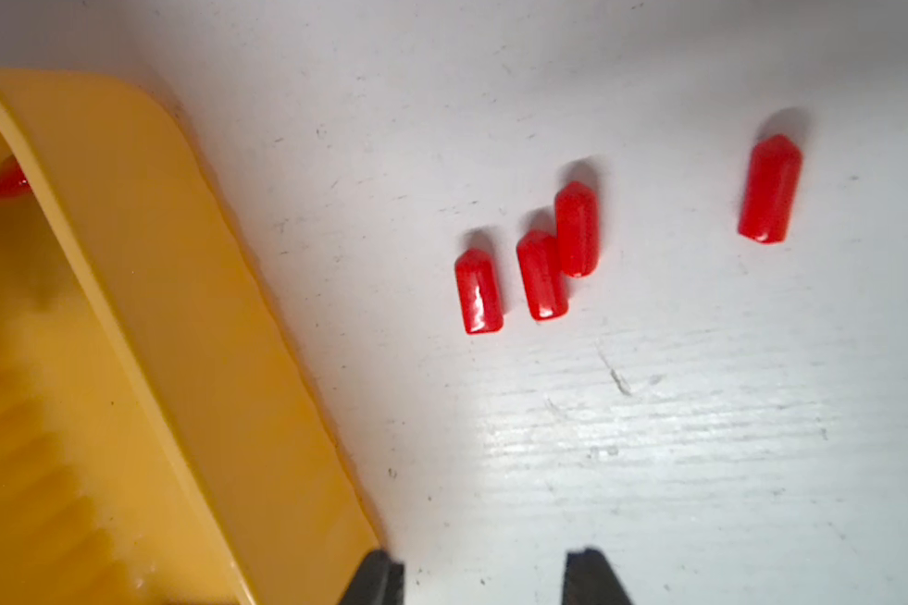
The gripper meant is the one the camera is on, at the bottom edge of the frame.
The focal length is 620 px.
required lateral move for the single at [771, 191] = right
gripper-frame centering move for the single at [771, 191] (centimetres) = right 7, up 3
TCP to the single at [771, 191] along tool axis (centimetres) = 8
